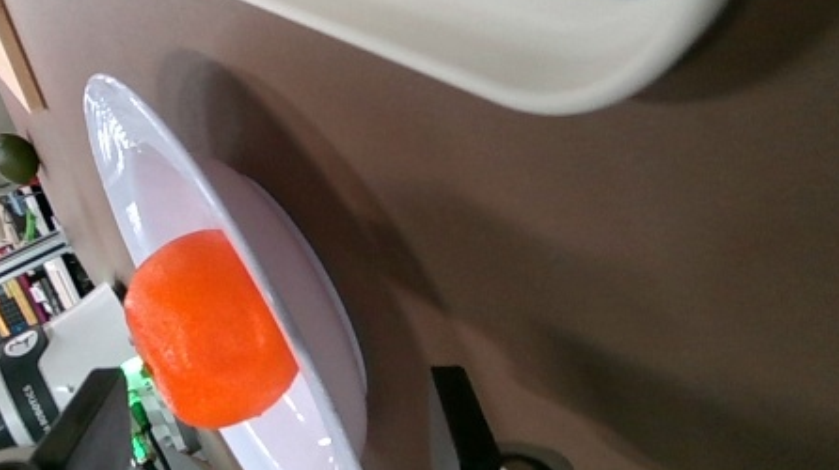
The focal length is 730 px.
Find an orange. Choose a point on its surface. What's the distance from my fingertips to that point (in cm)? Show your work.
Where the fingertips would meet: pixel (278, 394), depth ≈ 16.4 cm
Orange: pixel (207, 329), depth ≈ 23.2 cm
Forward = object depth - fingertip depth = 23.2 - 16.4 = 6.8 cm
Right of the fingertips ≈ -2.7 cm
Down from the fingertips ≈ 0.4 cm
Straight-line distance = √(forward² + right² + down²) = √(6.8² + (-2.7)² + 0.4²) = 7.3 cm
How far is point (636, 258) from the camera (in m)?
0.122
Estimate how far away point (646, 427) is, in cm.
13.7
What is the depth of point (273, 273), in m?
0.199
